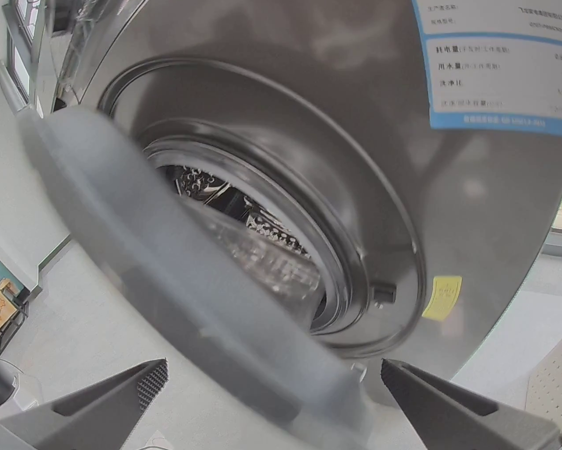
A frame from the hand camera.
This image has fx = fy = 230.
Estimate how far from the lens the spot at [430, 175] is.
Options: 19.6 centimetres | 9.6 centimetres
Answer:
9.6 centimetres
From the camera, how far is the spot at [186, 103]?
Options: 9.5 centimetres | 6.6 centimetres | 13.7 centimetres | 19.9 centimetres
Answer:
13.7 centimetres
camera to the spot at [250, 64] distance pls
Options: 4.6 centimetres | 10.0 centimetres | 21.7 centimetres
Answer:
10.0 centimetres
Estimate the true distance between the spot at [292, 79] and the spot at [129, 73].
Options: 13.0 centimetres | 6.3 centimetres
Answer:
13.0 centimetres
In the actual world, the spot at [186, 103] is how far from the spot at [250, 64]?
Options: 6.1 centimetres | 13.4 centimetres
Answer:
6.1 centimetres
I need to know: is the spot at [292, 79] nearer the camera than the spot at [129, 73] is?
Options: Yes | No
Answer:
Yes
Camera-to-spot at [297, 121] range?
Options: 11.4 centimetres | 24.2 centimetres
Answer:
11.4 centimetres
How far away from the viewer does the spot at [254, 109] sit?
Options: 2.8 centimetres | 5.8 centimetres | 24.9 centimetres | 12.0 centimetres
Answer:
12.0 centimetres
